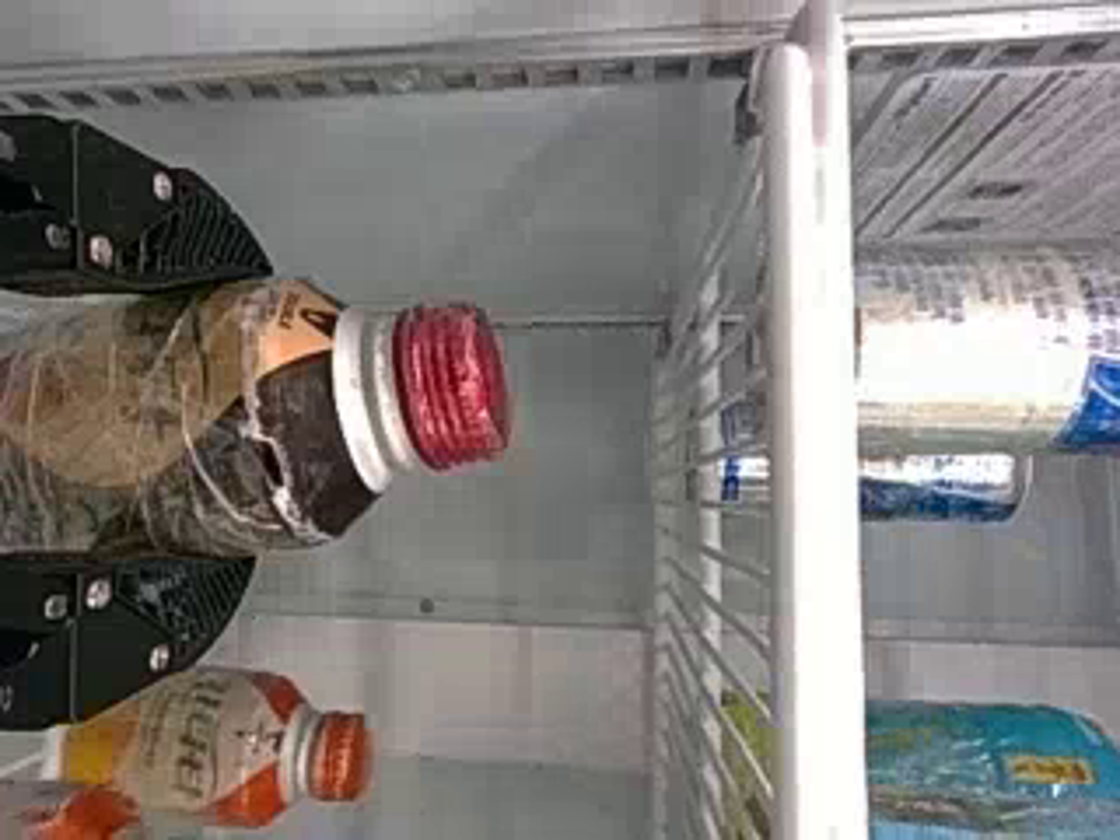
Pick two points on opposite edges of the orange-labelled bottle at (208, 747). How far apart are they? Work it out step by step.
Real size ≈ 13.6 cm
Endpoints: (61, 747), (369, 747)
Size in the image = 369 − 61 = 308 px
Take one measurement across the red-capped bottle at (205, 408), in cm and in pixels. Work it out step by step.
Real size ≈ 5.1 cm
Endpoints: (191, 291), (224, 555)
Size in the image = √((224 − 191)² + (555 − 291)²) = 266 px
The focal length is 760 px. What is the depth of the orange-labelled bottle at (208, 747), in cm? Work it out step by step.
Depth = focal length × real size / size in the image = 760 × 13.6 / 308 = 33.6 cm
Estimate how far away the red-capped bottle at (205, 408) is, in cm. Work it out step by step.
Depth = focal length × real size / size in the image = 760 × 5.1 / 266 = 14.6 cm
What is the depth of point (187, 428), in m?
0.135
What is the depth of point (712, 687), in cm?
28.6
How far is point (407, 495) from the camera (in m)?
0.507
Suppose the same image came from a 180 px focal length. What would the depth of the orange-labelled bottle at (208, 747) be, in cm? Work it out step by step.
Depth = focal length × real size / size in the image = 180 × 13.6 / 308 = 7.9 cm
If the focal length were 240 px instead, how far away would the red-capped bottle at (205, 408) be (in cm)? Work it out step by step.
Depth = focal length × real size / size in the image = 240 × 5.1 / 266 = 4.6 cm
